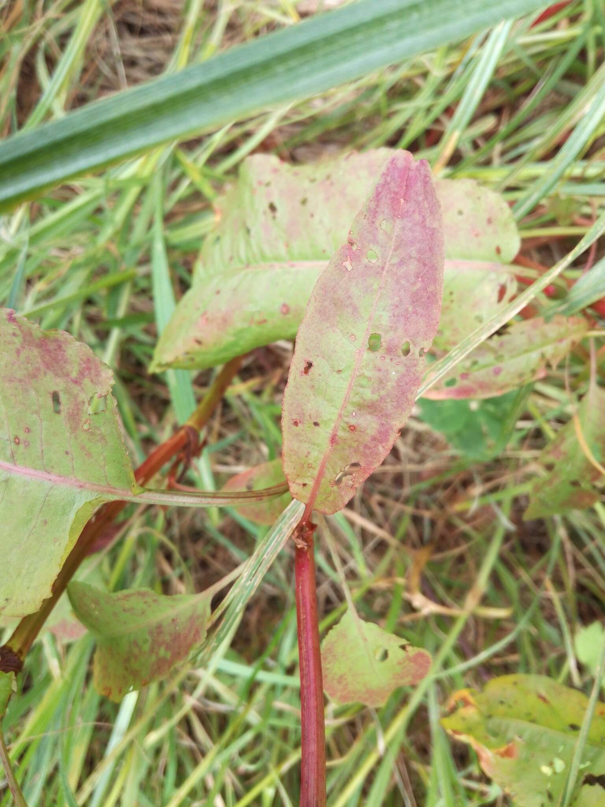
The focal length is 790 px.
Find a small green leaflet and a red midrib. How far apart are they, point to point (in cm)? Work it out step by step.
Small green leaflet: at (365, 339), depth ≈ 16.6 cm
Red midrib: at (353, 374), depth ≈ 16.9 cm
Gap across the image ≈ 0.8 cm
Depth gap = 16.9 - 16.6 = 0.3 cm
Distance = sqrt(gap across the image^2 + depth gap^2) = sqrt(0.8^2 + 0.3^2) = 0.9 cm
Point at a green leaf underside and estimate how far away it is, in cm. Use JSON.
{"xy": [300, 248], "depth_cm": 23.0}
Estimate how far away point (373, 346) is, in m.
0.169
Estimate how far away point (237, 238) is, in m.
0.242
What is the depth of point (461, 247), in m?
0.221
